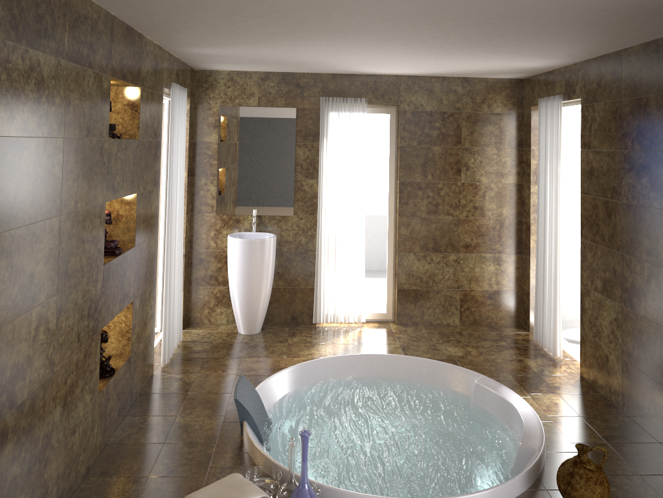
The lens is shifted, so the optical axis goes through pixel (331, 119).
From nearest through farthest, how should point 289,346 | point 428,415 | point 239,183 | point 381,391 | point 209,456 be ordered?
point 209,456, point 428,415, point 381,391, point 289,346, point 239,183

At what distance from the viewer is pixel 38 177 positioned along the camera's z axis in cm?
237

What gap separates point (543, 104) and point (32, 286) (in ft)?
14.3

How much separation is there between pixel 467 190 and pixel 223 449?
3455 millimetres

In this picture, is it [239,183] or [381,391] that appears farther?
[239,183]

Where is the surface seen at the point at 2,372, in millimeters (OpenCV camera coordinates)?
(-1245, 953, 2116)

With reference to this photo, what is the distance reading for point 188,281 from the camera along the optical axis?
550cm

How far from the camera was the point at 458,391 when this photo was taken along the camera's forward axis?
3.92 metres

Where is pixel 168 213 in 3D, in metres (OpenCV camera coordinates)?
(-1.31, 0.74, 4.48)

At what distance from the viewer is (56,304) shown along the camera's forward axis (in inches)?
101

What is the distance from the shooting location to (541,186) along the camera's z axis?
16.8 feet

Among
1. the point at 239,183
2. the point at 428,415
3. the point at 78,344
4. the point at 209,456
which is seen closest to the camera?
the point at 78,344

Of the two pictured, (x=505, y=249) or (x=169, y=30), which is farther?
(x=505, y=249)

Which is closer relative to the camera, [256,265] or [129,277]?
[129,277]

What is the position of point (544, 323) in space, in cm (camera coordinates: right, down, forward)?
(189, 181, 497)

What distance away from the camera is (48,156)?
2.45 metres

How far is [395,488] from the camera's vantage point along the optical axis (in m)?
2.78

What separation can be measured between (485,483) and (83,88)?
2857 mm

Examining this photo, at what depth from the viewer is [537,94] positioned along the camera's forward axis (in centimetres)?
538

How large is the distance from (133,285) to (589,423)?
10.3ft

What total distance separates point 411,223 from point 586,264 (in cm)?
173

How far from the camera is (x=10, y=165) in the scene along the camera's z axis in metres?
2.14

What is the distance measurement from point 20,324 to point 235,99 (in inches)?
139
